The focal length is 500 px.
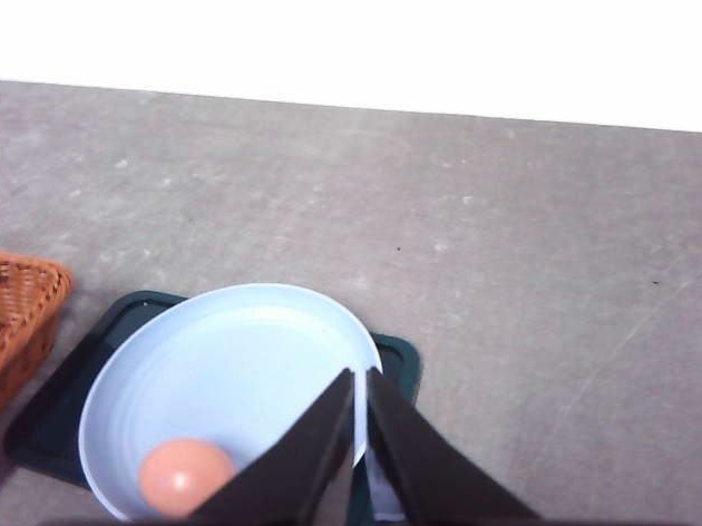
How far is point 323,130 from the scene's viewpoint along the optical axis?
0.68m

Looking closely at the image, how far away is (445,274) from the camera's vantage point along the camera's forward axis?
1.508 feet

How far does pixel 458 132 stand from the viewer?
65.5cm

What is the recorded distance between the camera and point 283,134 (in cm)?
67.5

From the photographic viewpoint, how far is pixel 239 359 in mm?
391

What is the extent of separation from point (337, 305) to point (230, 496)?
324 mm

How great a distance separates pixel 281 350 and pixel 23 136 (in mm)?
565

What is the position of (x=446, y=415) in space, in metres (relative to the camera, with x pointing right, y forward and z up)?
(0.067, 0.356, -0.107)

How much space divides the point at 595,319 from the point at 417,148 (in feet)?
1.02

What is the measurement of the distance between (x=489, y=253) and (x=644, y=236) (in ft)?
0.50

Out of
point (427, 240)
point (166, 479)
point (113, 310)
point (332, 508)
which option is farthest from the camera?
point (427, 240)

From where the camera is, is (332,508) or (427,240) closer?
(332,508)

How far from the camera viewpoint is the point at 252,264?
1.592 ft

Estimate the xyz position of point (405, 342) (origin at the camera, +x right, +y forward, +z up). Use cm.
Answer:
(4.2, 39.4, -6.3)

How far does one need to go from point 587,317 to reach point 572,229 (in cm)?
11.8

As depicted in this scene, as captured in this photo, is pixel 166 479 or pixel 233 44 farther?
pixel 233 44

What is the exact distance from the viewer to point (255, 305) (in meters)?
0.42

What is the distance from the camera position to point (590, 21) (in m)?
0.58

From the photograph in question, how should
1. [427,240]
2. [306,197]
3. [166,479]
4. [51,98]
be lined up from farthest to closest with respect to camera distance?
[51,98], [306,197], [427,240], [166,479]

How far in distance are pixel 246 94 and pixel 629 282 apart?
581mm

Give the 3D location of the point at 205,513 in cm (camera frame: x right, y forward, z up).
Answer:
(-1.9, 6.7, -3.3)

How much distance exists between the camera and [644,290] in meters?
0.43

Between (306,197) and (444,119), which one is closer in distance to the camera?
(306,197)
